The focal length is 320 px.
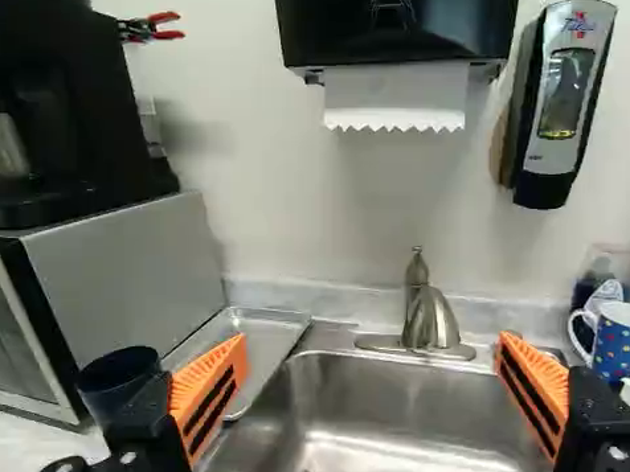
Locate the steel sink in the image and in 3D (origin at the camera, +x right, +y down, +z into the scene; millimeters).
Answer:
(391, 434), at (161, 432, 629)

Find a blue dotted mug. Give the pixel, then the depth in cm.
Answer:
[622, 340], 42.7 cm

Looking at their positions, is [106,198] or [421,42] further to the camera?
[106,198]

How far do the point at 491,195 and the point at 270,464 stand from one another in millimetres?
682

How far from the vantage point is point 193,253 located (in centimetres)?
73.6

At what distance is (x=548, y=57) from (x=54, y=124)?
744 millimetres

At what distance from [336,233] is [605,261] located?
54.5cm

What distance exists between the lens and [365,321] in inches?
29.51

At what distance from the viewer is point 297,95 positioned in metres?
0.687

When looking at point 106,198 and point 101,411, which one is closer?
point 101,411

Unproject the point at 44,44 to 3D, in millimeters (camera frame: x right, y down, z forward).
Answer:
(-357, -254, 509)

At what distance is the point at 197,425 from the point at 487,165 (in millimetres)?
634

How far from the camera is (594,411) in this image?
3.61 inches

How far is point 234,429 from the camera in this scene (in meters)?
0.508

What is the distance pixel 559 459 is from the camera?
0.097 metres

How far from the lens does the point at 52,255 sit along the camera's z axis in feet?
1.582

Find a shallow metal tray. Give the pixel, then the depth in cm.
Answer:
(266,343), 71.5 cm

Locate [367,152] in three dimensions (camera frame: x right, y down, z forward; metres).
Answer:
(0.110, -0.170, 0.669)

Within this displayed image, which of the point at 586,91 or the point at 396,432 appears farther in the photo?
the point at 396,432

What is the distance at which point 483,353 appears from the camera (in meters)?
0.596
